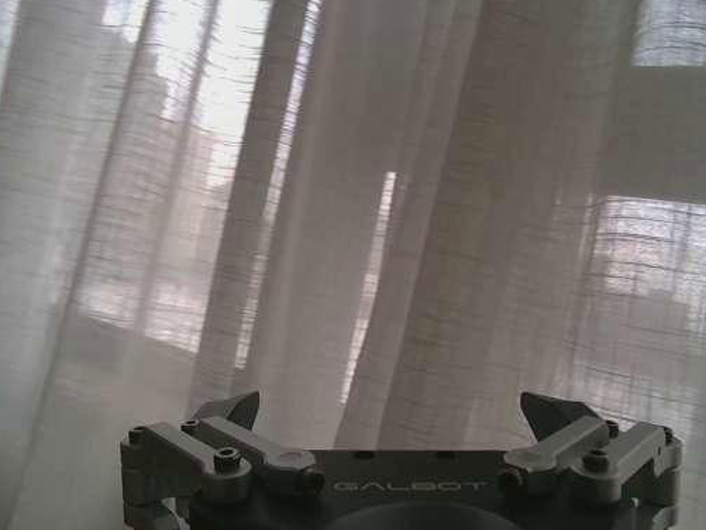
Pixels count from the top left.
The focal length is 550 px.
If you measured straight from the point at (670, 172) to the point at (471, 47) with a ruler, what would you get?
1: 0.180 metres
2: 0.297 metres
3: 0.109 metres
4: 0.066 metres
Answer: 1: 0.180 metres
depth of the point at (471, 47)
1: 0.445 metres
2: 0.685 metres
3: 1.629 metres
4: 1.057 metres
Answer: 1: 0.445 metres
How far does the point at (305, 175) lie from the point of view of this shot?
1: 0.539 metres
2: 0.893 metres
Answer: 1: 0.539 metres
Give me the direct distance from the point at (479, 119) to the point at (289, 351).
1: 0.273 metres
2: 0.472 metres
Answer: 1: 0.273 metres
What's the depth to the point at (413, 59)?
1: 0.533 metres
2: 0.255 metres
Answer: 1: 0.533 metres
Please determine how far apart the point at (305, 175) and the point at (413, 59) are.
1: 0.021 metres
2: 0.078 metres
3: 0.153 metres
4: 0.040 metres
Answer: 3: 0.153 metres
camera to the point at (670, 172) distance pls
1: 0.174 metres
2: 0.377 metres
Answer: 2: 0.377 metres
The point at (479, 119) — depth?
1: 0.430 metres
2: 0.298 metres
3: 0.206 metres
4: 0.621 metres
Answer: 1: 0.430 metres
